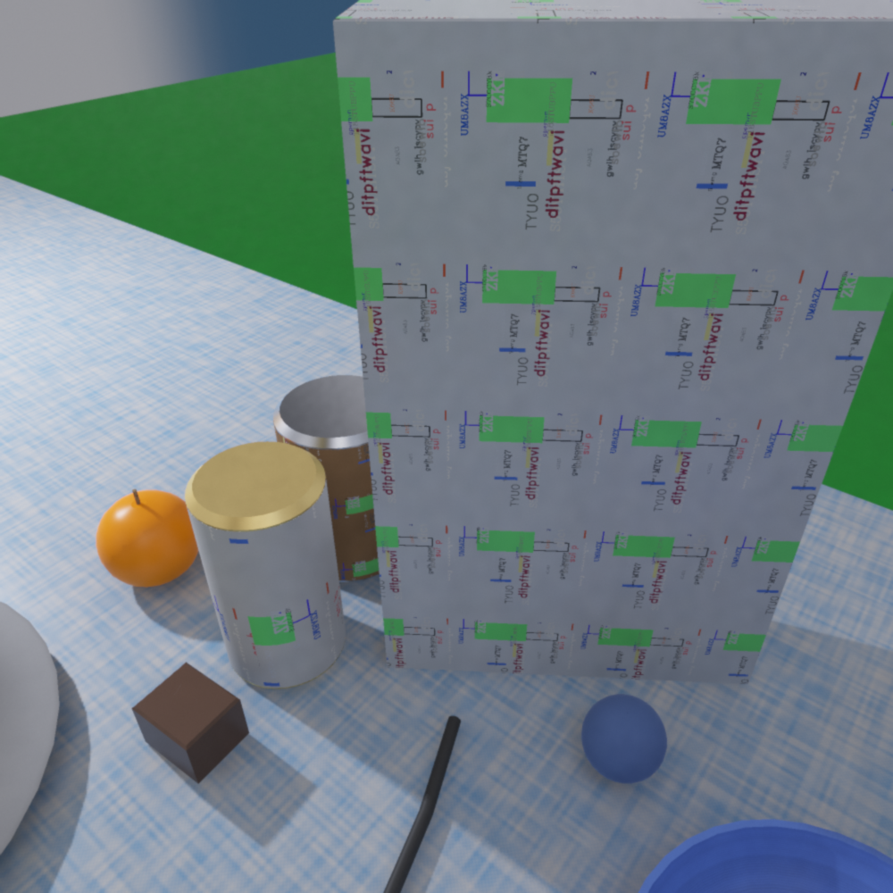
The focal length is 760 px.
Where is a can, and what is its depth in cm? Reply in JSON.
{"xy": [270, 561], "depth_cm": 35.0}
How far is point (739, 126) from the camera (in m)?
0.244
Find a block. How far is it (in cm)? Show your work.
Pixel: (191, 721)
Edge pixels: (158, 685), (227, 755)
Span in the image = √((227 − 158)² + (755 − 685)²) = 98 px
Actual span ≈ 4.8 cm
Distance from the camera = focal length × actual span / span in the image = 760 × 4.8 / 98 = 37.2 cm
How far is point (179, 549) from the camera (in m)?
0.448
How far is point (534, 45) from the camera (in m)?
0.234
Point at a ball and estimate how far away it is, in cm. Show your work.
Pixel: (624, 738)
Edge pixels: (586, 757), (661, 720)
Span in the image = √((661 − 586)² + (757 − 720)²) = 84 px
Actual span ≈ 3.8 cm
Distance from the camera = focal length × actual span / span in the image = 760 × 3.8 / 84 = 34.4 cm
